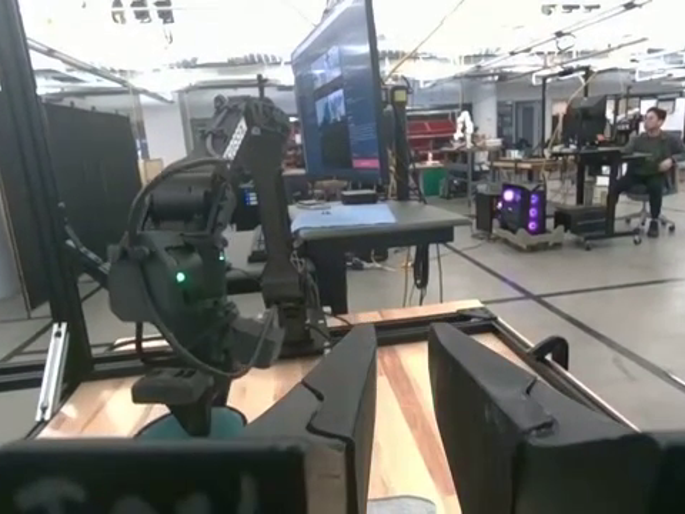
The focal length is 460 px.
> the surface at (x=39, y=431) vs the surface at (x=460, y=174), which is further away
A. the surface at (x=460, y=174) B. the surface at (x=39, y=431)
A.
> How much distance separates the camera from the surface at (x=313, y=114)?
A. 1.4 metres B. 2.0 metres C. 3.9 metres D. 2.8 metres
A.
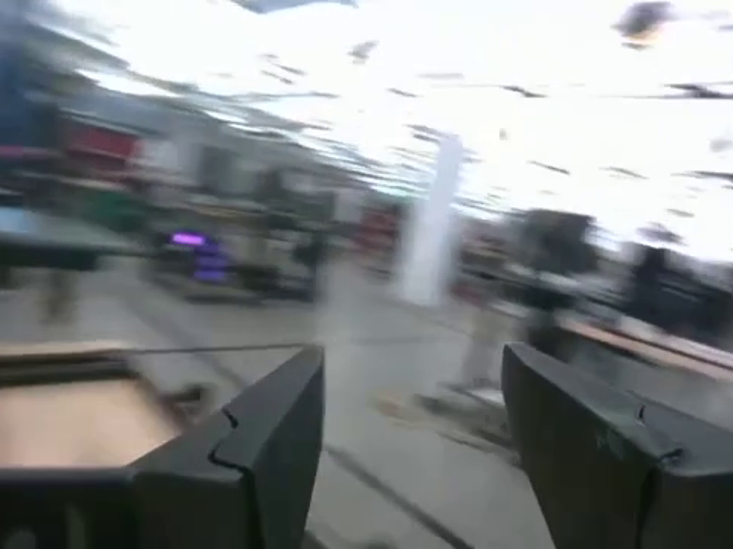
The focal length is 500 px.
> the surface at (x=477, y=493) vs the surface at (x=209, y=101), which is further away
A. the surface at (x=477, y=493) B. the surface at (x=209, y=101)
B.
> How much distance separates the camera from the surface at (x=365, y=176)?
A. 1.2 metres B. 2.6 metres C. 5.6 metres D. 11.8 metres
C.
